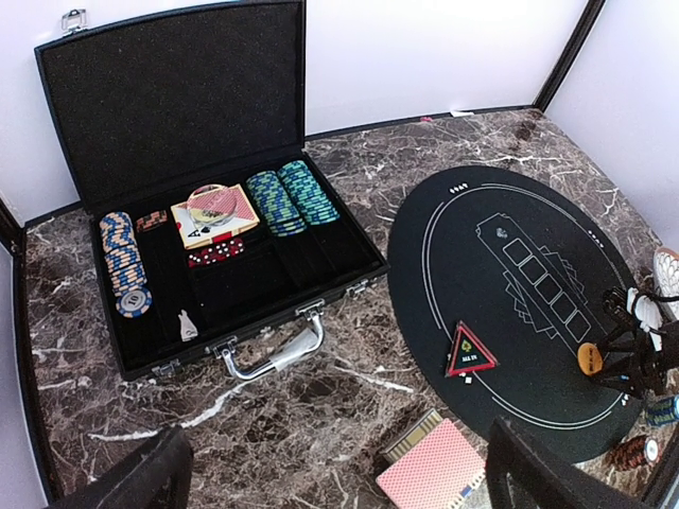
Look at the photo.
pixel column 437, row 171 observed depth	55.4 centimeters
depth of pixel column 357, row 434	31.8 centimeters
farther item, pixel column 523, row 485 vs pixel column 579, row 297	pixel column 579, row 297
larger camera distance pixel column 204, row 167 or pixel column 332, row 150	pixel column 332, row 150
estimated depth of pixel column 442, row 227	48.1 centimeters
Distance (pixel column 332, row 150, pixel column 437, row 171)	17.0 centimeters
